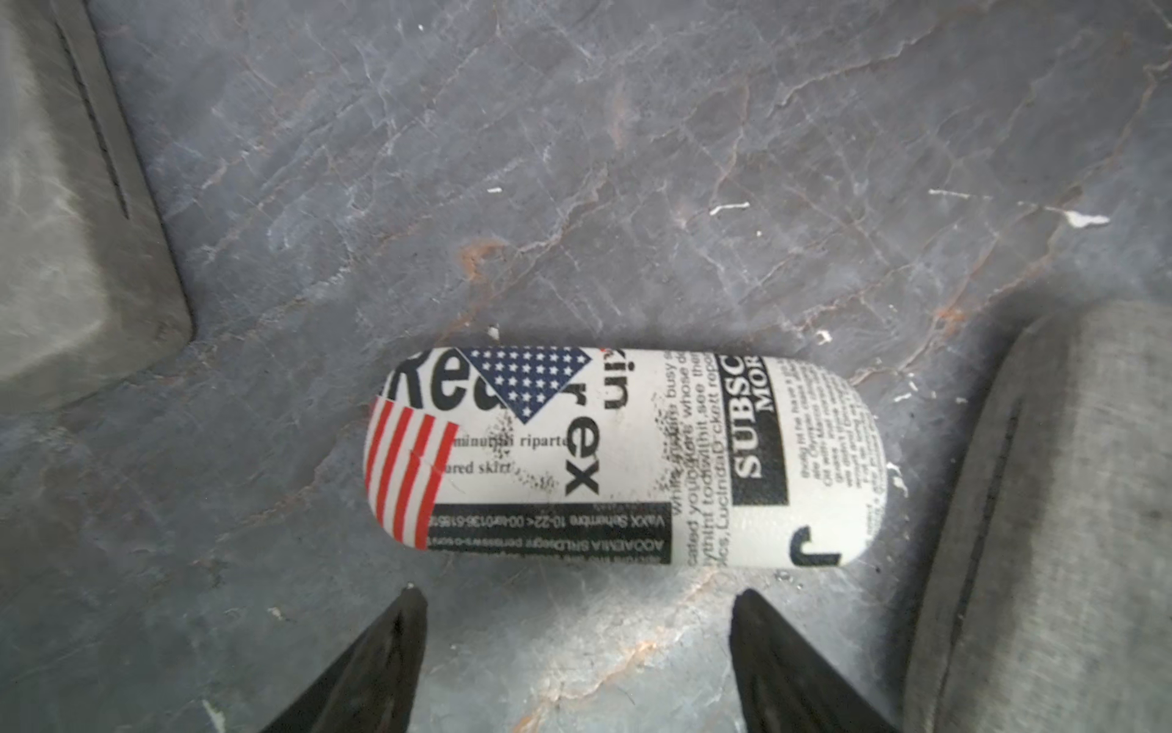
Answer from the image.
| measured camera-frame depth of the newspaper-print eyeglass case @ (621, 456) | 11.9cm |
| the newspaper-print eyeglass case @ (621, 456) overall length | 15.7cm |
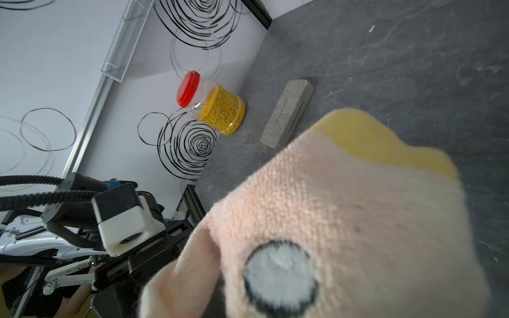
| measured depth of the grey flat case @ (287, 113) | 40.8cm |
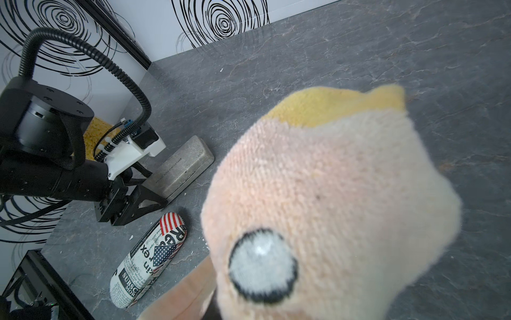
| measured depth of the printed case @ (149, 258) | 29.2cm |
